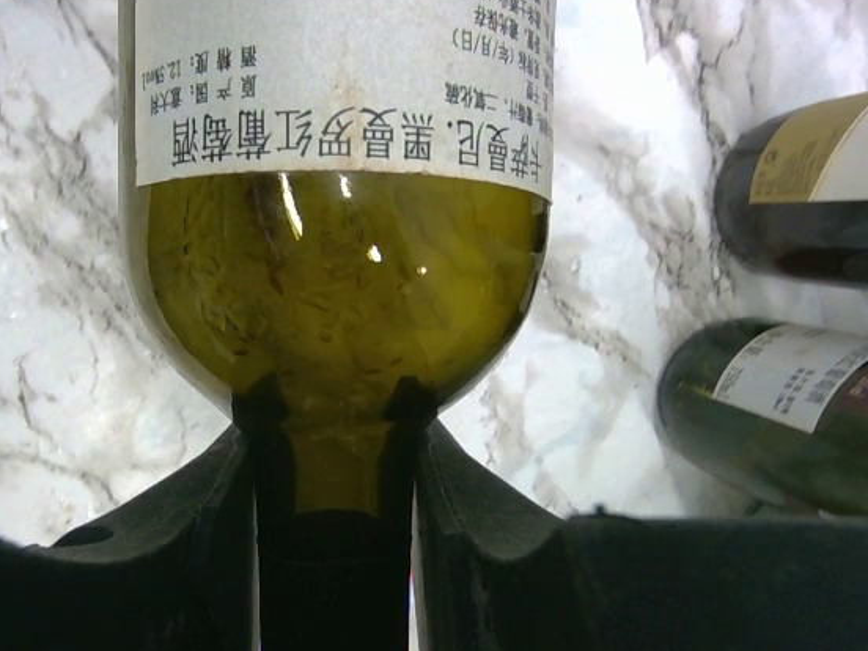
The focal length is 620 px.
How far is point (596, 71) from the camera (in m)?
0.252
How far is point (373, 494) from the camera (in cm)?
10.8
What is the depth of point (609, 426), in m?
0.282
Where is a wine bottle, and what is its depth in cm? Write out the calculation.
Position in the image: (793, 181)
Opposite edges: (790, 114), (790, 274)
Size in pixels = 274 - 114 = 160 px
Real size ≈ 6.4 cm
Distance = focal length × real size / size in pixels = 620 × 6.4 / 160 = 24.8 cm
